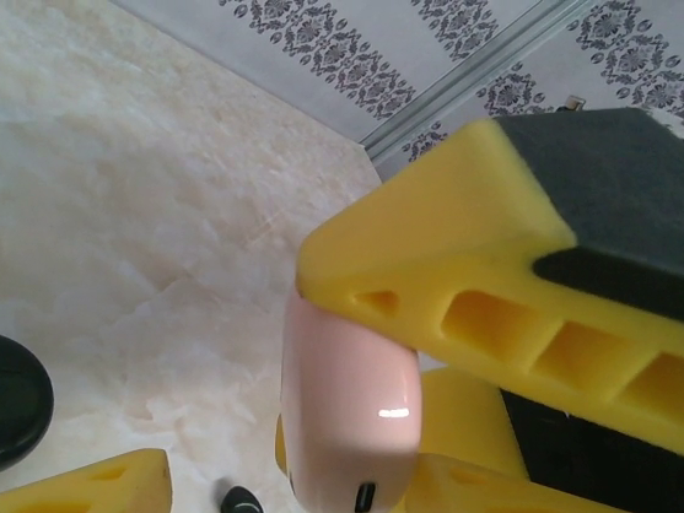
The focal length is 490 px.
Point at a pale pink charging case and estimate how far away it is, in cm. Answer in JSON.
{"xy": [351, 385], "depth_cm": 7.3}
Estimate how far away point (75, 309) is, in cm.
22.2
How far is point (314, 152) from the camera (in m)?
0.568
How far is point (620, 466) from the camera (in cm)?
10.9
